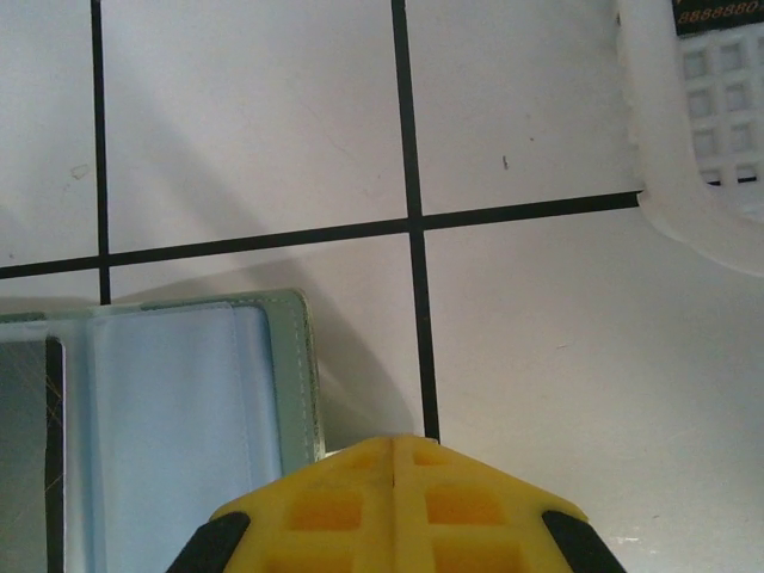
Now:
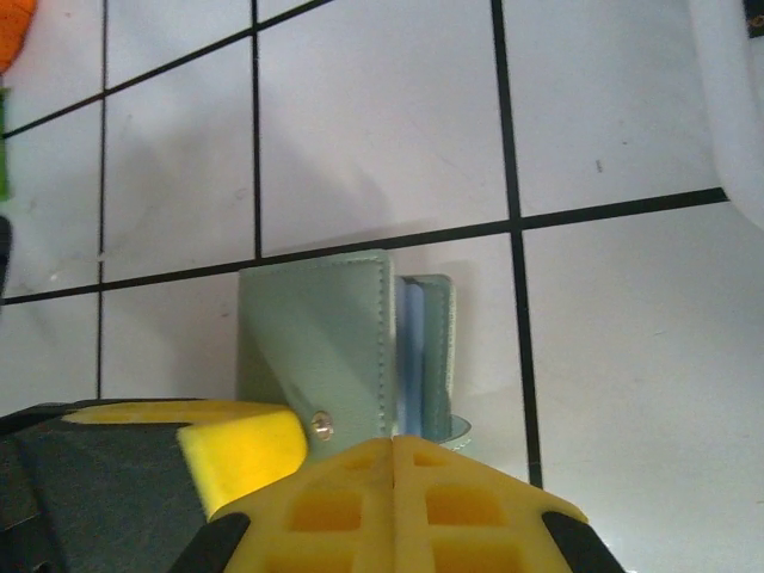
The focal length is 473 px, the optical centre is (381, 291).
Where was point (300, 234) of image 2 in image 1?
[158, 226]
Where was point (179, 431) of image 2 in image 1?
out of view
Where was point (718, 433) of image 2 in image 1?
[619, 449]
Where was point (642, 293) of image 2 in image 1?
[548, 302]
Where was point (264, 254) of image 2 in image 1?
[111, 250]
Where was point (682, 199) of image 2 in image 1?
[587, 204]
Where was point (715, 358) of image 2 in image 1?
[618, 371]
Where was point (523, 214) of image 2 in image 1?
[424, 212]
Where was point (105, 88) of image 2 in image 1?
out of view
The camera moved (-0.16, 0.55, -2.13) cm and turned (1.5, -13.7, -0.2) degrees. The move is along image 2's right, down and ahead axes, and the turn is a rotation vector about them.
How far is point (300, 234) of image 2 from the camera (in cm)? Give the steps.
In image 1: (158, 226)
Lens distortion: small
Corrected for the turn = (158, 226) rotated by (-1.5, 13.7, 0.2) degrees = (285, 243)
Parallax in x = 285 - 300 = -15 px
Pixels from centre = 285 - 381 = -96 px
Depth = (focal length * move right - pixels from centre * move ahead) / parallax = (473 * (-0.16) - (-96) * (-2.13)) / (-15) = (-75.68 - 204.48) / (-15) = -280.16 / (-15) = 18.7 cm
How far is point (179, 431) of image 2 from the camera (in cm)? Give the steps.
In image 1: out of view, so can't triangulate
Depth ~ 11.3 cm
